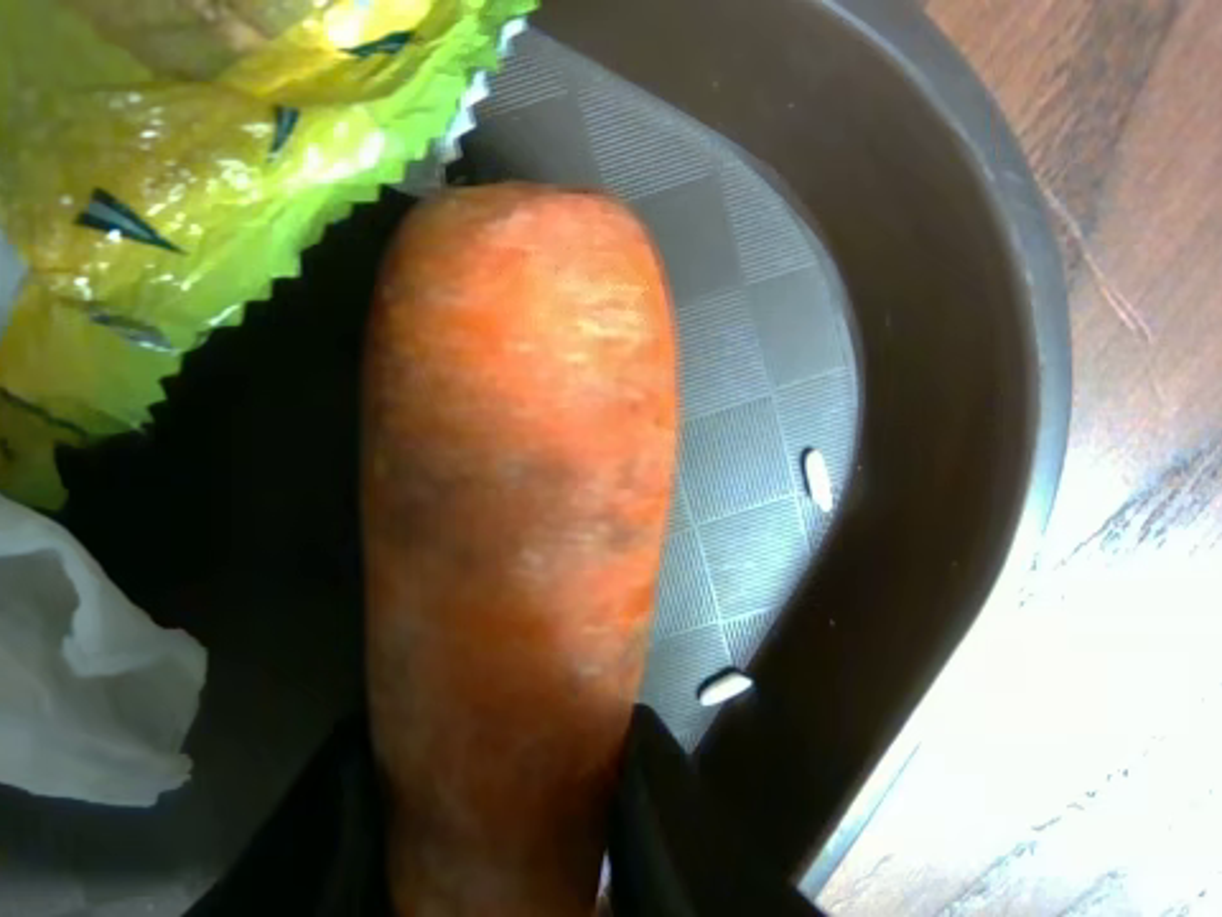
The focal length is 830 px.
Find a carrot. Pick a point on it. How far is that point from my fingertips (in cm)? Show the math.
Where the fingertips would meet: at (494, 753), depth ≈ 9.5 cm
Carrot: at (523, 365), depth ≈ 6.6 cm
Ahead = object depth − fingertip depth = 6.6 − 9.5 = -2.9 cm
Right of the fingertips ≈ 0.3 cm
Down from the fingertips ≈ -4.1 cm
Straight-line distance = √(ahead² + right² + down²) = √((-2.9)² + 0.3² + (-4.1)²) = 5.0 cm
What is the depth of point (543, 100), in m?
0.085
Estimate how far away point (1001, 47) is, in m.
0.088
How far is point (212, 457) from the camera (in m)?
0.092
